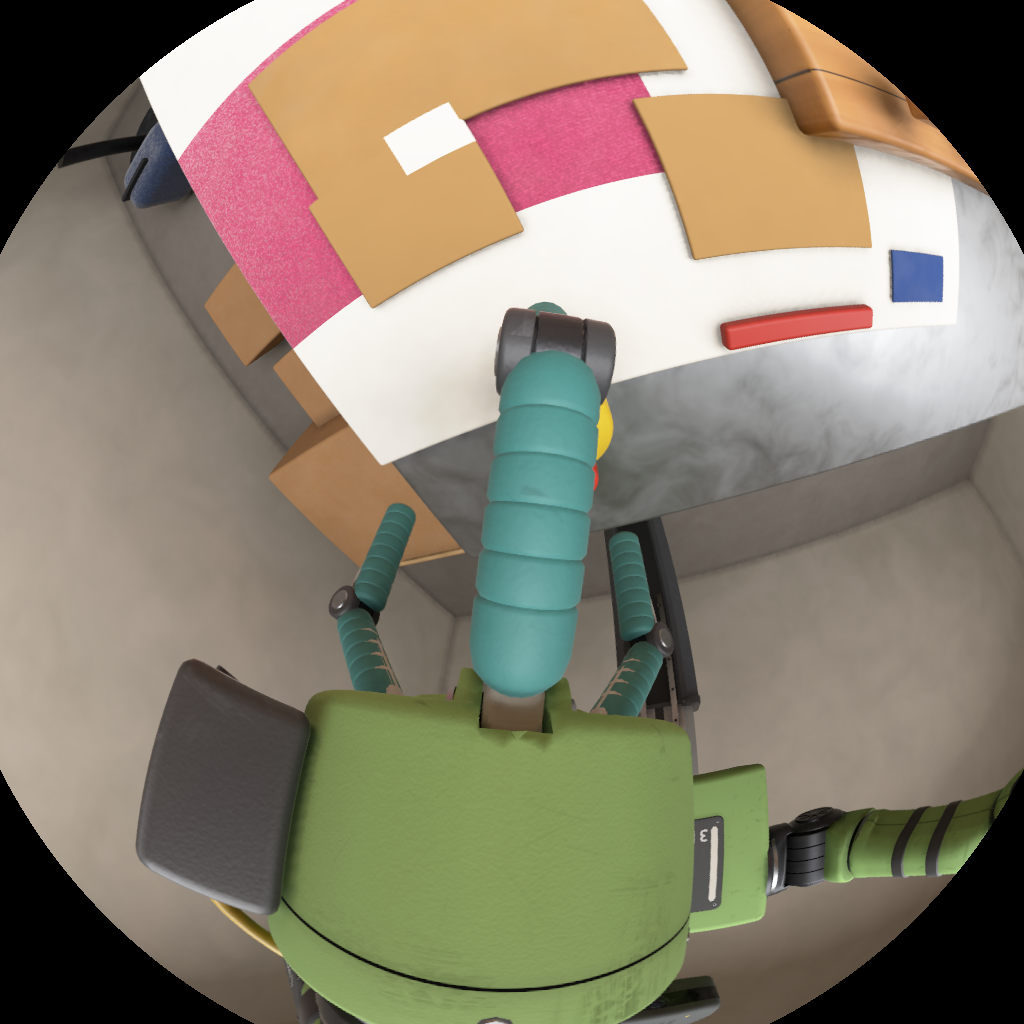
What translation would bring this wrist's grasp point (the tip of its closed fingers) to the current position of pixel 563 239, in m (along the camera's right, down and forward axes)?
(0.029, -0.159, 0.040)

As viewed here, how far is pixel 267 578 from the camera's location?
1067 mm

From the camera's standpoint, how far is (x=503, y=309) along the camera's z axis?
0.688ft

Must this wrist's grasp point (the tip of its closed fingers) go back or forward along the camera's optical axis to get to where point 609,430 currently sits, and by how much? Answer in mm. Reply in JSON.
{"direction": "forward", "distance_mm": 39}

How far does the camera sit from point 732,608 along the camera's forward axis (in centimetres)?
145.9

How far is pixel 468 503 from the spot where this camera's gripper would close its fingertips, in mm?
241

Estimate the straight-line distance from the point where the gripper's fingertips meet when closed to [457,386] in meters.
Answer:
0.158

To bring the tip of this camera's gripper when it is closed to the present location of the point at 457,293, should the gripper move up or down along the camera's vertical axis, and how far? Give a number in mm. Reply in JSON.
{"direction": "up", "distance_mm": 135}

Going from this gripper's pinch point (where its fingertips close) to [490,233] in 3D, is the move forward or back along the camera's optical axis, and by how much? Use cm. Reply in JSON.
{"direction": "forward", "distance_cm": 3.6}

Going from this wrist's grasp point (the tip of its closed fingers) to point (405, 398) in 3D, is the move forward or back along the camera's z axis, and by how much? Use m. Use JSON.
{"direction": "forward", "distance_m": 0.135}

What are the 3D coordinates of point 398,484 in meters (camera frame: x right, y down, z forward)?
(-0.271, -0.066, 0.794)

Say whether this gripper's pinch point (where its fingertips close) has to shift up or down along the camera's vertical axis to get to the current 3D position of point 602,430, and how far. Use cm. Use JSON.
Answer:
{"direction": "up", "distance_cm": 2.6}

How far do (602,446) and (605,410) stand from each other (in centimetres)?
1.9

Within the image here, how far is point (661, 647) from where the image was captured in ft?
0.360

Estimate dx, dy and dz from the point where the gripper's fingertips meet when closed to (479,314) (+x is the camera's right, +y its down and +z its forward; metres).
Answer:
(-0.026, -0.123, 0.083)

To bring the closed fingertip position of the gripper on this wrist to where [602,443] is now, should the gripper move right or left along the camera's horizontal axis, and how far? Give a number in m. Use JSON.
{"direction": "right", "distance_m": 0.042}

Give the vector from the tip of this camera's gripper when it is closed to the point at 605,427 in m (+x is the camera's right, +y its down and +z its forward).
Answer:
(0.043, -0.028, 0.035)

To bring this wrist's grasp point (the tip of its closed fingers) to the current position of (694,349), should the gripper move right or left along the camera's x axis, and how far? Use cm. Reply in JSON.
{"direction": "right", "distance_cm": 13.2}
